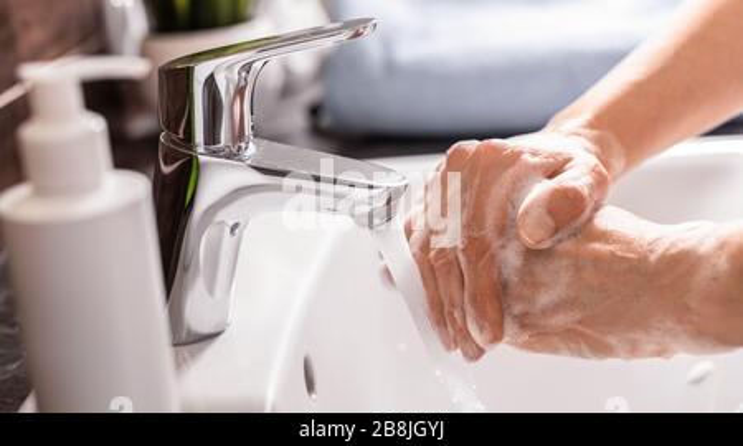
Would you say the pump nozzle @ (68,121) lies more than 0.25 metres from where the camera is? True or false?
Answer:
true
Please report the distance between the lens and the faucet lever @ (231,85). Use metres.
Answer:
0.726
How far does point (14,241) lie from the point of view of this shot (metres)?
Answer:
0.608
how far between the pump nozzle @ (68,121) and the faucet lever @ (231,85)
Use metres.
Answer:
0.139
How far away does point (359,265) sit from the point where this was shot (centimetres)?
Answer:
93.6
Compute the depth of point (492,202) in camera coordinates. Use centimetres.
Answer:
84.9
